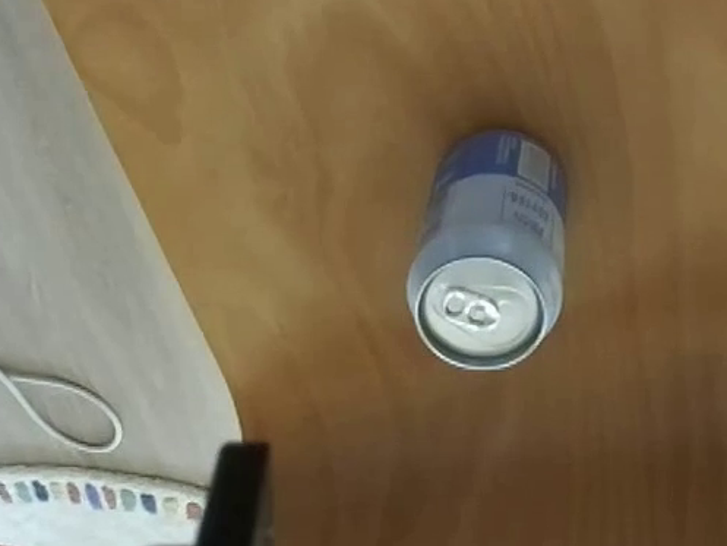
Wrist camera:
### Kindly provide the distance between the silver-blue can at (492, 252) and the brown wooden chair at (654, 477). Report lengths in centimeters. Format: JSON
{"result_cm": 20.8}

### What's the camera depth reading for the silver-blue can at (492, 252) (centimeters)? Format: JSON
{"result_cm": 46.4}

### Is the spot at (95, 436) nearer to the camera than the spot at (692, 157), or the other way round? Format: JSON
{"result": "spot at (692, 157)"}

### Find the depth of the brown wooden chair at (654, 477). Report lengths in centimeters. Format: JSON
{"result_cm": 59.3}

### How far do you reckon the spot at (293, 167) is from the spot at (95, 436) (centimeters)? Format: JSON
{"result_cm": 86.6}

### Now determine: the spot at (63, 101) or the spot at (293, 167), which is farther from the camera? Format: JSON
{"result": "spot at (63, 101)"}

### Need depth of the spot at (579, 163) from the camera. Report lengths in centimeters. Format: JSON
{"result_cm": 55.0}

